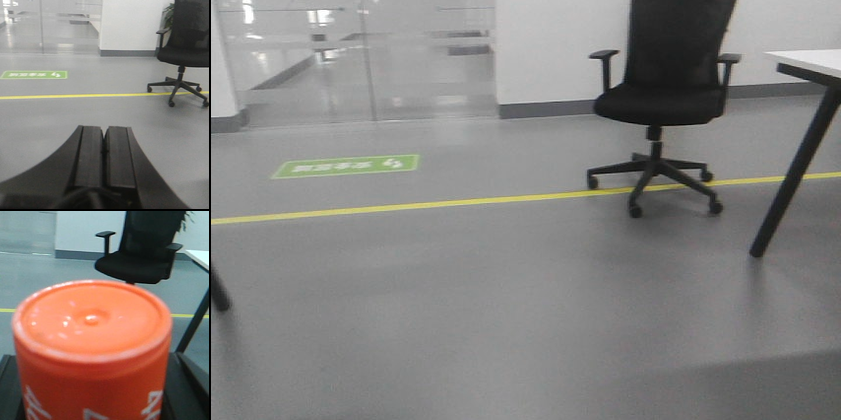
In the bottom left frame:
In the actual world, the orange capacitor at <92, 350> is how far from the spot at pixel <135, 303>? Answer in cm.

approx 2.5 cm

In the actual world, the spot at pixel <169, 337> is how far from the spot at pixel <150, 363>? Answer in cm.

approx 1.1 cm

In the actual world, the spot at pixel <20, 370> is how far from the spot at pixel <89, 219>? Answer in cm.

approx 349.0 cm

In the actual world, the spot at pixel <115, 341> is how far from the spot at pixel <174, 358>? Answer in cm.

approx 3.8 cm

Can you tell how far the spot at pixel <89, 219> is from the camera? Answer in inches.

It's 132.6 in away.

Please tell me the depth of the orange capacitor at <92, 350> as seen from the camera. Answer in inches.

I'd estimate 2.8 in.

